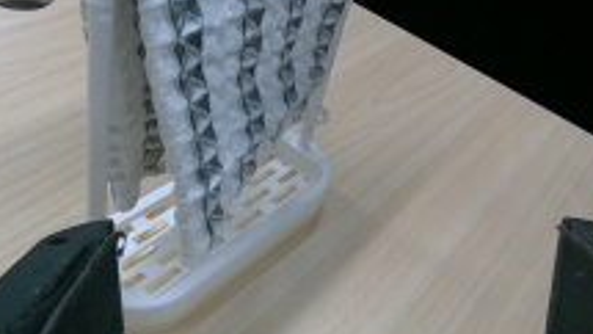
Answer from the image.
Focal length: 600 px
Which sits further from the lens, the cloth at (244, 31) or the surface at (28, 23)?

surface at (28, 23)

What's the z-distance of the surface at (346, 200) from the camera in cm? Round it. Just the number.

38

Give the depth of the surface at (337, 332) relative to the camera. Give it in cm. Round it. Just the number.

30

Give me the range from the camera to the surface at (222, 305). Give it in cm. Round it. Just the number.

30

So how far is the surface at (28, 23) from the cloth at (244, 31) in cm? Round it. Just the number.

31

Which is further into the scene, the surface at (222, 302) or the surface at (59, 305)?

surface at (222, 302)

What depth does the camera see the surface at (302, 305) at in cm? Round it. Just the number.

31

